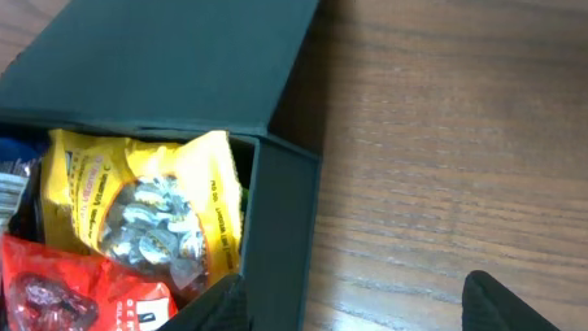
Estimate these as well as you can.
finger alignment to the red snack packet (centimeters; use signs: + is right and down): -14.2, 9.9
remaining stroke from the jaw tips to the red snack packet (centimeters): 9.6
